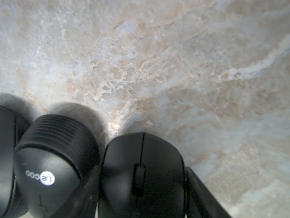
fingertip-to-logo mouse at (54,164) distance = 6.1 cm
